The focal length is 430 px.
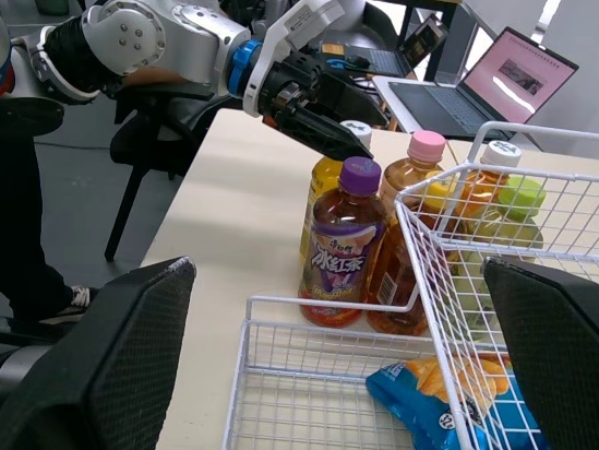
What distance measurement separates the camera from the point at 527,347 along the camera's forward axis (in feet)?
0.273

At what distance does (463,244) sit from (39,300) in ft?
3.441

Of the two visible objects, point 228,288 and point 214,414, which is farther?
point 228,288

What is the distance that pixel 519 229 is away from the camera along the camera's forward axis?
0.971ft

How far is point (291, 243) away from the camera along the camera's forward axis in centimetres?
45.3

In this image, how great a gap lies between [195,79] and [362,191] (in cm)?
18.0

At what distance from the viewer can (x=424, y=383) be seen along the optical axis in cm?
25.8

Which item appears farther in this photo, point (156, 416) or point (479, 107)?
point (479, 107)

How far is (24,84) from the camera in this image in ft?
1.215

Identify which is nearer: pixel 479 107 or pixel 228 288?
pixel 228 288

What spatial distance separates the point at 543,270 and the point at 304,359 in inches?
11.14

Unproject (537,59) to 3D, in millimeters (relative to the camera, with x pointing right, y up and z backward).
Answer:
(580, 403, -1023)

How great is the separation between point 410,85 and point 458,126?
0.845 feet

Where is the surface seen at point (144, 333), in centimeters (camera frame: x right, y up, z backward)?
(-2.6, -1.8, -7.3)

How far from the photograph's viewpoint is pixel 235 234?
0.458 metres

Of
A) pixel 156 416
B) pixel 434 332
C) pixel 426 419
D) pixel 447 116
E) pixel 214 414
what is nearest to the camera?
pixel 156 416

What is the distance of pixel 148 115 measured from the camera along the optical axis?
1.020m

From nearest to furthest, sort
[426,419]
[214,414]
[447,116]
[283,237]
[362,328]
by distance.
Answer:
1. [426,419]
2. [214,414]
3. [362,328]
4. [283,237]
5. [447,116]

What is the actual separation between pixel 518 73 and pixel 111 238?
1162mm

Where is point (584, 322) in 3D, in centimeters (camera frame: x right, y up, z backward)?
(4.6, -1.6, -6.7)

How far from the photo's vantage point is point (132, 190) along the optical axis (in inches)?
43.88

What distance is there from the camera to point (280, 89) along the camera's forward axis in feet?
1.137

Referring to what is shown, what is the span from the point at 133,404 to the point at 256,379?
0.276 metres
